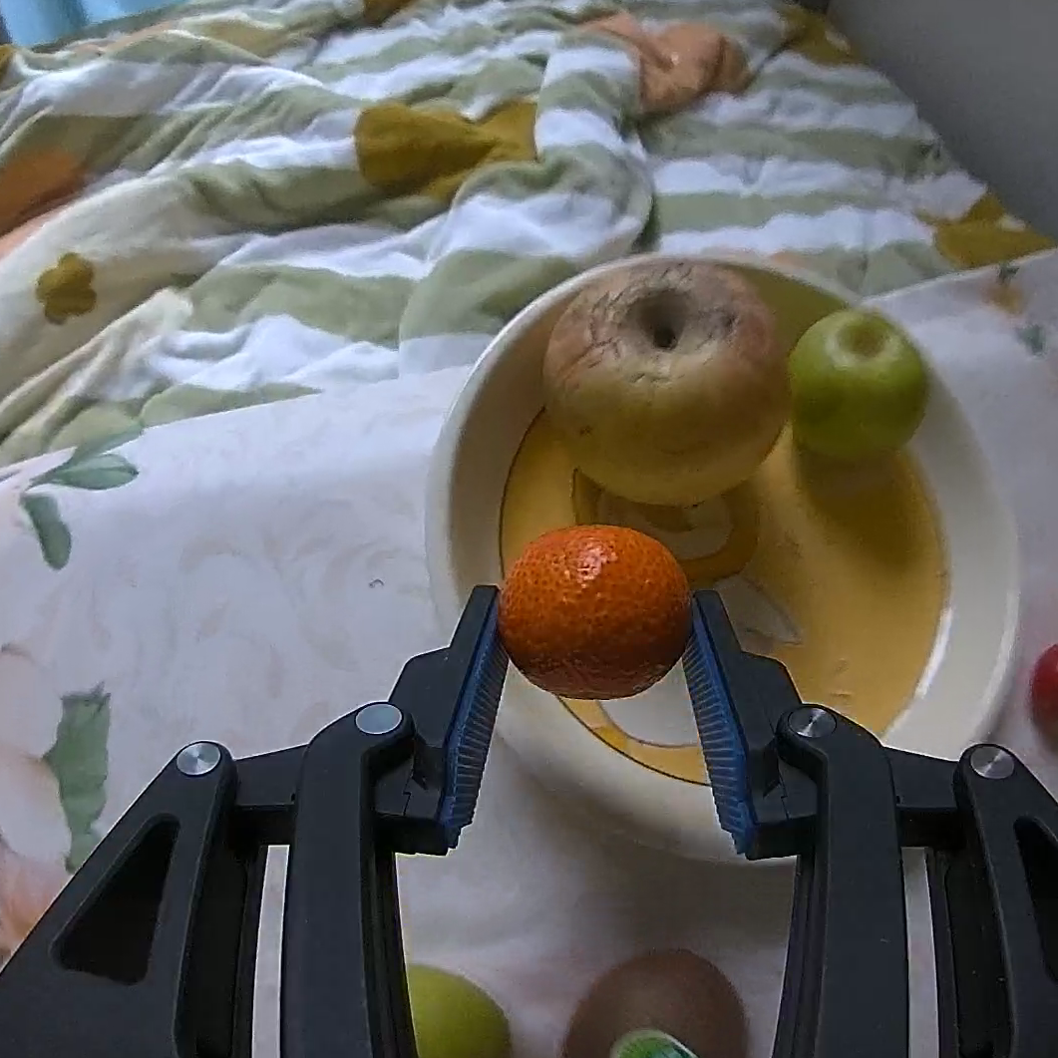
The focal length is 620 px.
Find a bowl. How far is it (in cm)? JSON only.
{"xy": [626, 763], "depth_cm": 15.5}
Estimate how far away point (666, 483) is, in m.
0.16
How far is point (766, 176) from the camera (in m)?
0.61
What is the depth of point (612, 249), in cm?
43.9
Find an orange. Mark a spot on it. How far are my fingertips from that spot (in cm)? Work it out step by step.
Where the fingertips would meet: at (597, 609), depth ≈ 13.1 cm
Orange: at (592, 614), depth ≈ 9.7 cm
Ahead = object depth − fingertip depth = 9.7 − 13.1 = -3.4 cm
Right of the fingertips ≈ -0.1 cm
Down from the fingertips ≈ -0.8 cm
Total distance = √(ahead² + right² + down²) = √((-3.4)² + (-0.1)² + (-0.8)²) = 3.5 cm
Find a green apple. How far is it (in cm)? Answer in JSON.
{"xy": [859, 380], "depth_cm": 18.1}
